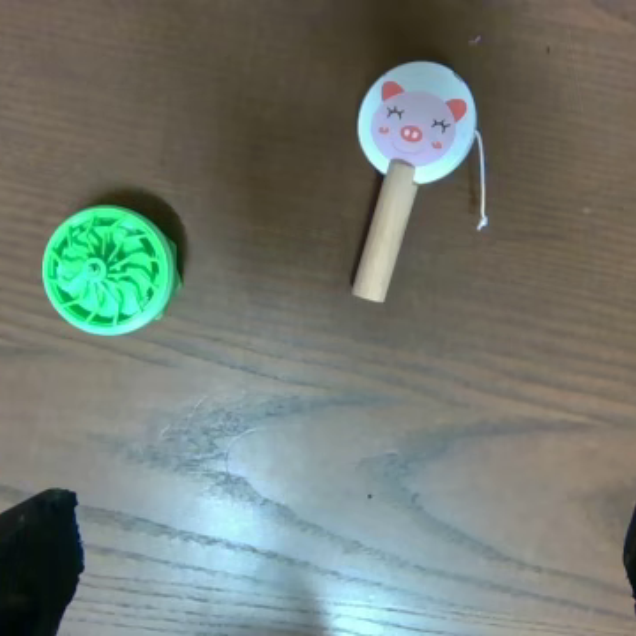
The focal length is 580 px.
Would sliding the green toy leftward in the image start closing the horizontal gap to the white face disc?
No.
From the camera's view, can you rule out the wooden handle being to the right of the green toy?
No.
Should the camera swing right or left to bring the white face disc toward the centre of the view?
Right.
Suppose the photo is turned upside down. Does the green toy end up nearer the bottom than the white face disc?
No.
